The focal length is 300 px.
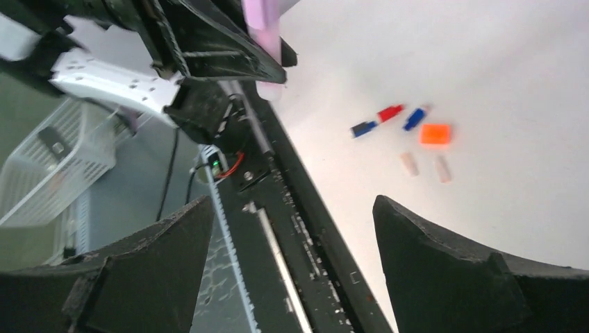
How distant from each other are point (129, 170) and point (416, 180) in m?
0.621

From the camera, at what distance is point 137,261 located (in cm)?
7.6

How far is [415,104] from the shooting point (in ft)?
1.369

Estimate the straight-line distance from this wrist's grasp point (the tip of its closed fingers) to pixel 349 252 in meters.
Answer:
0.259

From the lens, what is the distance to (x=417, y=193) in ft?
1.213

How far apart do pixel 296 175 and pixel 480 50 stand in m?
0.310

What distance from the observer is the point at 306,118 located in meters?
0.502

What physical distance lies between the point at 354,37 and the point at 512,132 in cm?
29.7

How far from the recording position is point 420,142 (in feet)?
1.288

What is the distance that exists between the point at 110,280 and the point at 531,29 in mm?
509

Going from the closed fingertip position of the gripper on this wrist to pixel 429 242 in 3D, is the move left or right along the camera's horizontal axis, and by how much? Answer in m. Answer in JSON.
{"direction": "right", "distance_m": 0.041}

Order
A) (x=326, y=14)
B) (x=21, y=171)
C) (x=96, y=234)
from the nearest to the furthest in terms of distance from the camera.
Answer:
(x=326, y=14)
(x=96, y=234)
(x=21, y=171)

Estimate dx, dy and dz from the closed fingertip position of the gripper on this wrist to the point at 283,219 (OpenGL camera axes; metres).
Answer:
(-0.018, -0.061, -0.292)

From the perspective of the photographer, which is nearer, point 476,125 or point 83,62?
point 476,125

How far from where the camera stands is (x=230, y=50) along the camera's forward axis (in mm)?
223

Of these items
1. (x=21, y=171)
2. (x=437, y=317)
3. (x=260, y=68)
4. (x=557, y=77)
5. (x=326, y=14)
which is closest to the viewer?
(x=437, y=317)

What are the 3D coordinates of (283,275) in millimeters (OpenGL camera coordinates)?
(-19, -148, -408)

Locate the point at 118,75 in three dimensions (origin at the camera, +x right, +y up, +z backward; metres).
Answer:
(-0.263, 0.134, -0.437)

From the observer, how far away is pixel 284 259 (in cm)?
41.6

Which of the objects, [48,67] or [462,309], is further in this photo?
[48,67]

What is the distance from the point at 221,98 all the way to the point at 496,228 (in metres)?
0.389

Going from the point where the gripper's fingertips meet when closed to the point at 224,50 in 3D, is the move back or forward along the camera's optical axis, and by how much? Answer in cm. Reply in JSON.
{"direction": "forward", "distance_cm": 7.5}

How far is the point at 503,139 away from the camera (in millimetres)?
347

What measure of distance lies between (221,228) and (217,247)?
30 mm

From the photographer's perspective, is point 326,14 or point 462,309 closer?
point 462,309

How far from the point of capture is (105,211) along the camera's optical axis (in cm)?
66.9

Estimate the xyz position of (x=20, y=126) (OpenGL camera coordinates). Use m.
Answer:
(-0.814, 0.118, -0.873)
